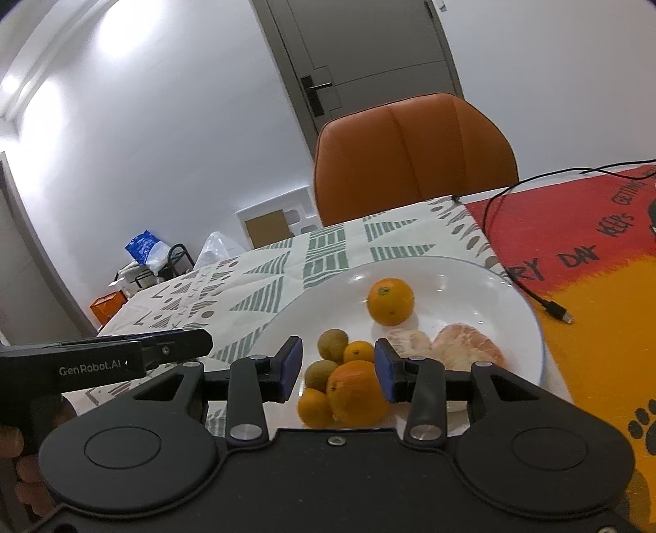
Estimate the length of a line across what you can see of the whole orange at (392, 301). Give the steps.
True span ≈ 3.8 cm
Edges: (367, 301), (414, 301)
Span in pixels = 414 − 367 = 47 px
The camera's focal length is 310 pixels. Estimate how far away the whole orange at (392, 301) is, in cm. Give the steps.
Depth = focal length × true span ÷ span in pixels = 310 × 3.8 ÷ 47 = 25.1 cm
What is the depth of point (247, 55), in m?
1.294
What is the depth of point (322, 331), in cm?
26.1
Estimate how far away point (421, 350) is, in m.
0.202
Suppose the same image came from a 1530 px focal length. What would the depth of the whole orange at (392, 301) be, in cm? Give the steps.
Depth = focal length × true span ÷ span in pixels = 1530 × 3.8 ÷ 47 = 123.7 cm
